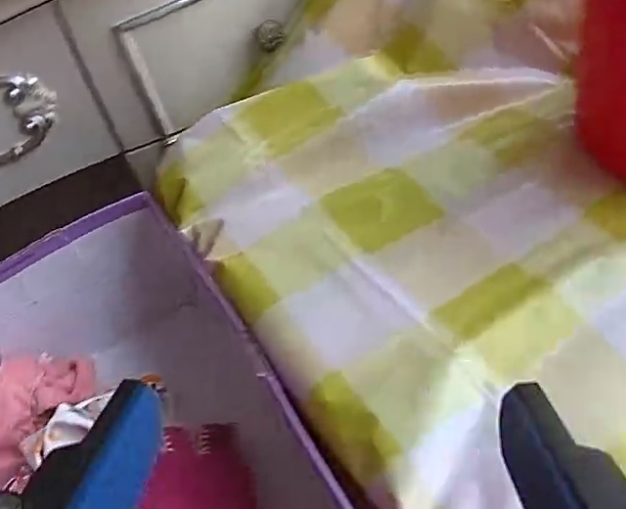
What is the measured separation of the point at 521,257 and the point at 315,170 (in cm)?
14.9

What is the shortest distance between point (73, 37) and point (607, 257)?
40.4 centimetres

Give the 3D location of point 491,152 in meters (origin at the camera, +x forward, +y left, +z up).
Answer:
(0.378, -0.117, 0.067)

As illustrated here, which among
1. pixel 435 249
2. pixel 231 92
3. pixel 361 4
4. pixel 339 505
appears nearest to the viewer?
pixel 339 505

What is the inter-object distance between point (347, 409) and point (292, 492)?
10.8 centimetres

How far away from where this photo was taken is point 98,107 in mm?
467

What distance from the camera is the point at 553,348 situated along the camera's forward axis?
0.27m

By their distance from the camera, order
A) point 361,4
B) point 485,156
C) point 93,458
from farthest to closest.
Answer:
point 361,4 > point 485,156 > point 93,458

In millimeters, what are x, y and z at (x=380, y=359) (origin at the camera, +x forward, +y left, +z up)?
(282, -32, -50)

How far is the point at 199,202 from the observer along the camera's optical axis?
388 millimetres

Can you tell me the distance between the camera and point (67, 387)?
415 mm

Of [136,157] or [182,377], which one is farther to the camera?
[136,157]

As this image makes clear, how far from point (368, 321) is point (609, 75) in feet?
0.64

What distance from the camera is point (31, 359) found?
1.399 feet

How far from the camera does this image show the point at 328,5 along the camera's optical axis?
435 millimetres

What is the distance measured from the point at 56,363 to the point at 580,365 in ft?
1.20

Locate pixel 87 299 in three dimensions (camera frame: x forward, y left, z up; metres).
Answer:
(0.452, 0.178, -0.036)

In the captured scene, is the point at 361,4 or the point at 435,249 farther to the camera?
the point at 361,4

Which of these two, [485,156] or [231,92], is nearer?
[485,156]

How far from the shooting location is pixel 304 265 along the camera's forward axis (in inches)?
13.45

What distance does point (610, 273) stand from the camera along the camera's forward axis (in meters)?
0.29

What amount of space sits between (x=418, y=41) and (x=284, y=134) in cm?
13.5

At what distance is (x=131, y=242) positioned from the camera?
0.45 metres
